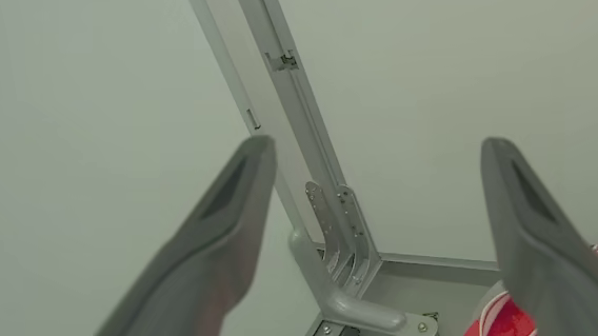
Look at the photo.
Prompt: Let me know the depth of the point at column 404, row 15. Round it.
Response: 58 centimetres.

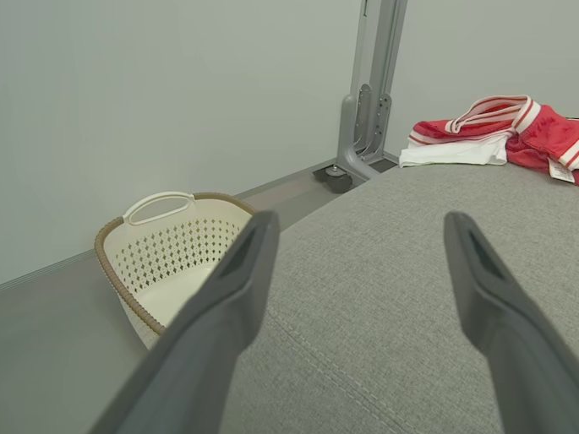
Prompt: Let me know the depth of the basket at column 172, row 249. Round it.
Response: 65 centimetres.

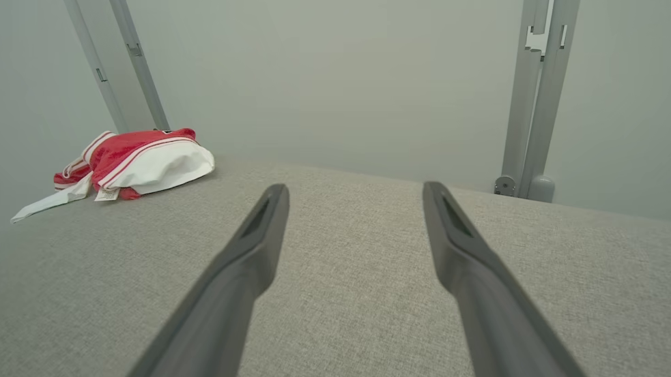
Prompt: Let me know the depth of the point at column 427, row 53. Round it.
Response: 52 centimetres.

